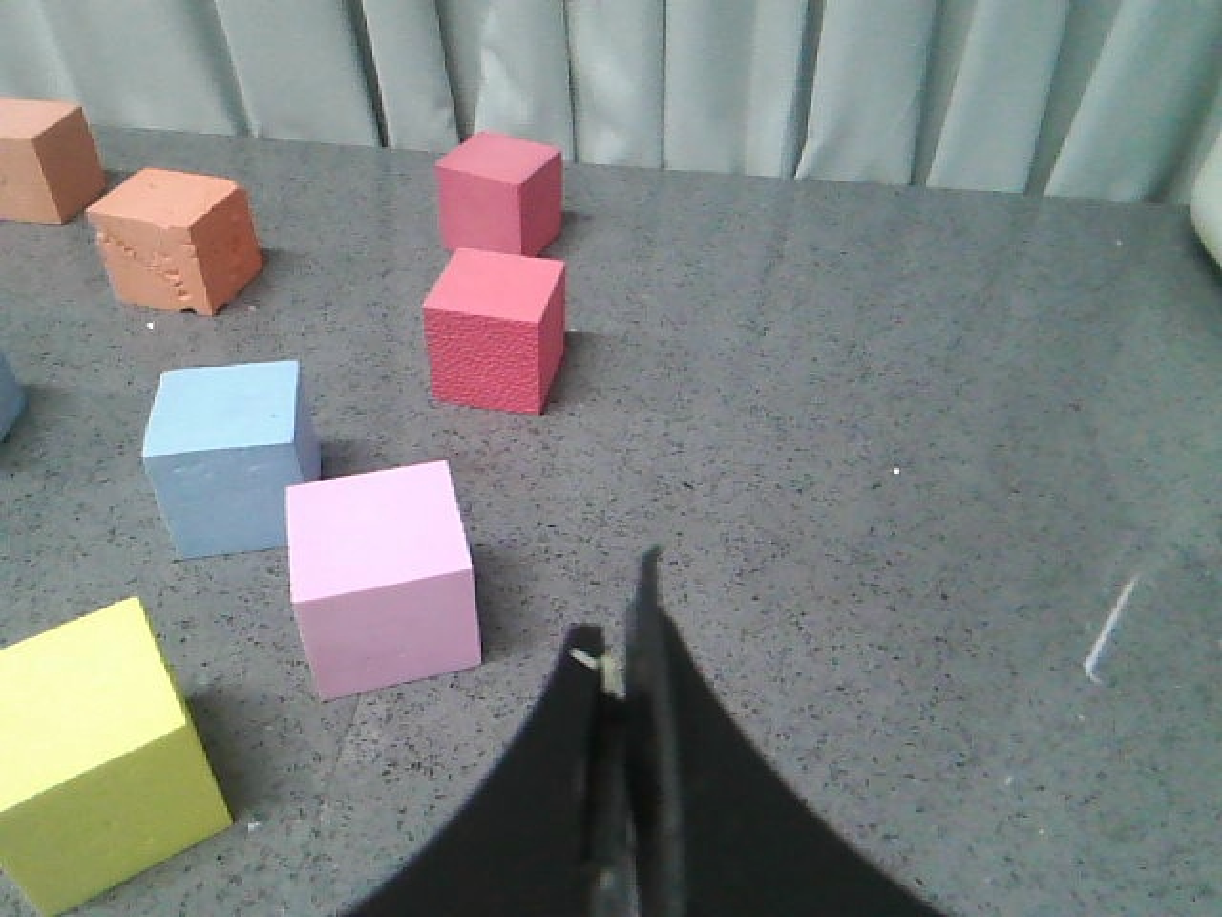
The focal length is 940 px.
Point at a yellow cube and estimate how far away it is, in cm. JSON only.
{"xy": [107, 784], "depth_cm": 28.0}
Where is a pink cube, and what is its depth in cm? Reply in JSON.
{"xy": [379, 558], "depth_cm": 33.9}
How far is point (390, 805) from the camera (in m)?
0.332
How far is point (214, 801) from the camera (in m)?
0.312
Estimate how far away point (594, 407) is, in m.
0.507
